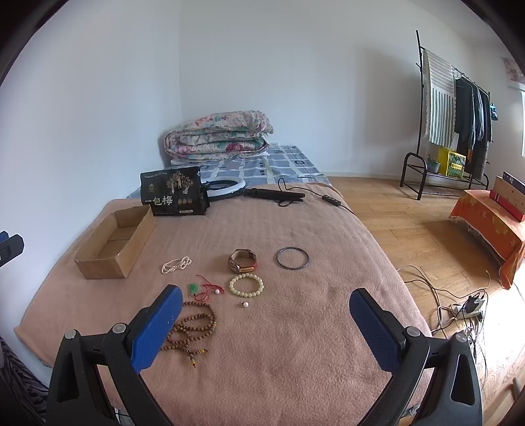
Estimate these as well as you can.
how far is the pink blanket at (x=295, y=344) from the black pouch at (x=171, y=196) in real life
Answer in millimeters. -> 550 mm
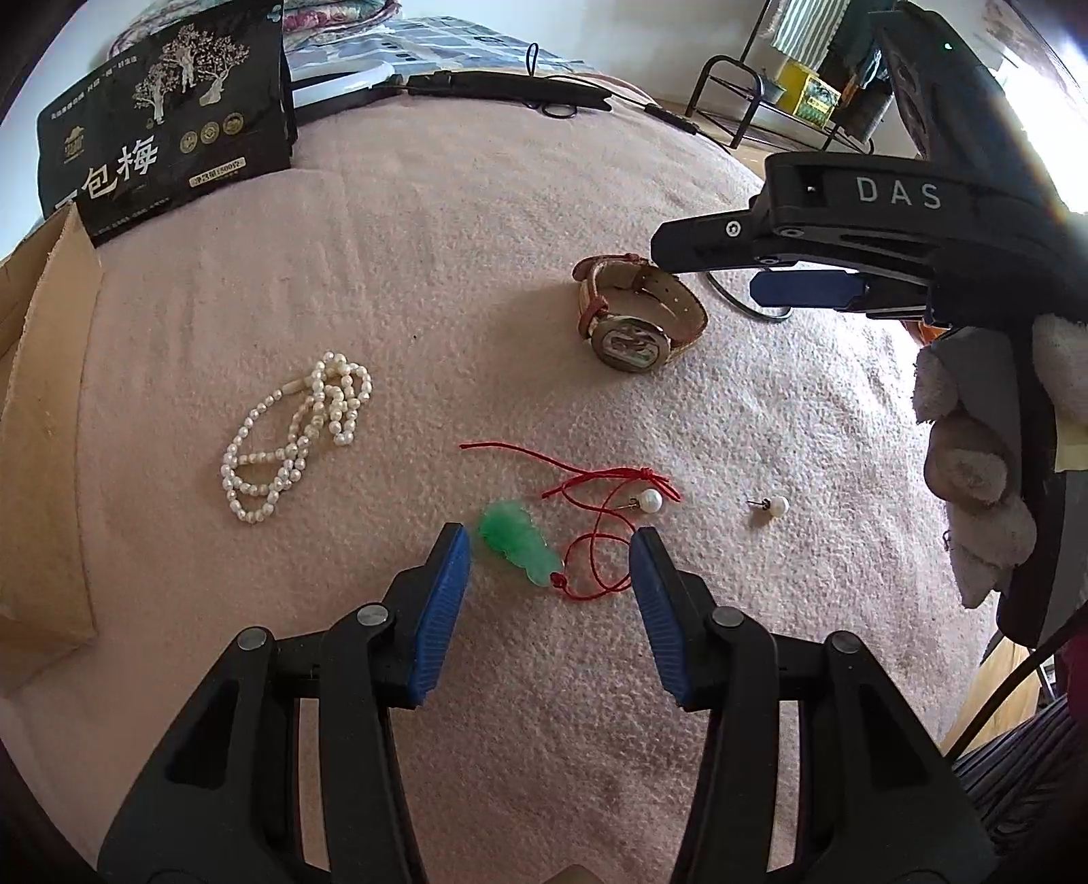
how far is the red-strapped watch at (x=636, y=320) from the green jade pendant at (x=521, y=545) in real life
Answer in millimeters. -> 96 mm
